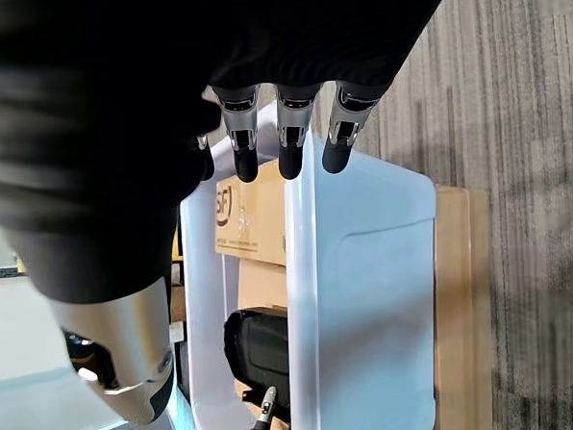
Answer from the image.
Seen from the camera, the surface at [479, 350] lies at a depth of 47 cm.
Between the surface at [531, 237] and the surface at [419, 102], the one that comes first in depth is the surface at [531, 237].
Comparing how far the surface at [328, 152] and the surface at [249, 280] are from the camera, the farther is the surface at [249, 280].
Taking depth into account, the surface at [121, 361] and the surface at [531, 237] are 57 cm apart.
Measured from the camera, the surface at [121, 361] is 8 cm away.
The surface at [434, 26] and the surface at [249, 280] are 57 cm apart.
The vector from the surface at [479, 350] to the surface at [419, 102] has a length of 45 cm.
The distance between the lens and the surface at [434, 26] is 58 cm.
